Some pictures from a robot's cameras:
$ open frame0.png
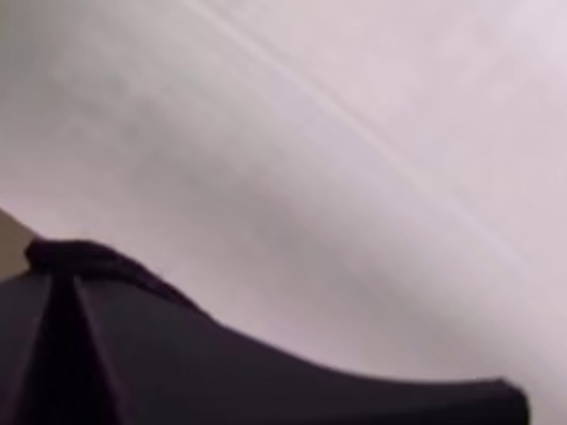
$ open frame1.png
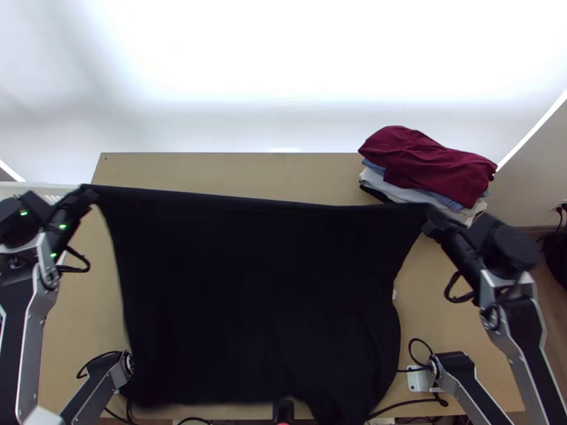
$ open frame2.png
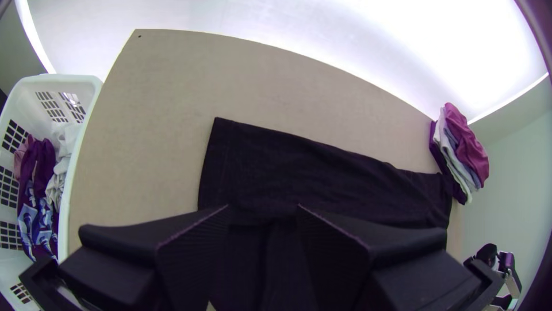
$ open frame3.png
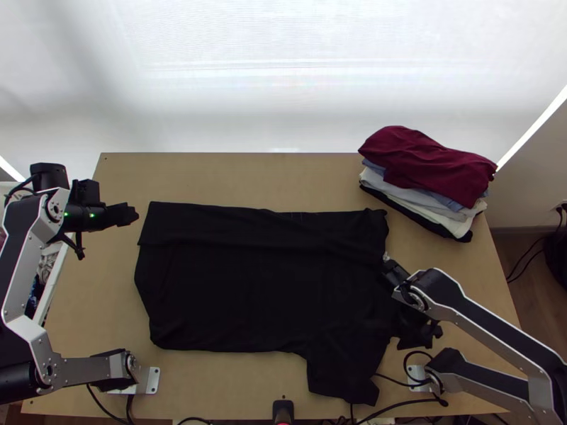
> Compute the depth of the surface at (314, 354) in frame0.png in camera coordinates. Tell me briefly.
Maybe 0.665 m.
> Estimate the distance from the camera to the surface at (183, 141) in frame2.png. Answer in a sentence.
It's about 0.261 m away.
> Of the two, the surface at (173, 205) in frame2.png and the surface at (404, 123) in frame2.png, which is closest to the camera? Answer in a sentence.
It looks like the surface at (173, 205) in frame2.png is nearer.
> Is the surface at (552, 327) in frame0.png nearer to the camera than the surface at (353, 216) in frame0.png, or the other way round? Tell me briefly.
Should be the surface at (353, 216) in frame0.png.
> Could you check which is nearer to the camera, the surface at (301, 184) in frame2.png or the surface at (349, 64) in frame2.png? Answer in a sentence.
The surface at (301, 184) in frame2.png is closer.
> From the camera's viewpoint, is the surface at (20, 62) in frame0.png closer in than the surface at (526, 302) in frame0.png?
Yes
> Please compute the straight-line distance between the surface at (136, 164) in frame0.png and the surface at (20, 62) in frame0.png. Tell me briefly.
Just about 0.125 m.
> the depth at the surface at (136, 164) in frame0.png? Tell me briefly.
Roughly 0.528 m.
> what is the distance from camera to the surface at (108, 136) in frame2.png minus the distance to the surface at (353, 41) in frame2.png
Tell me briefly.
-0.158 m, approximately.
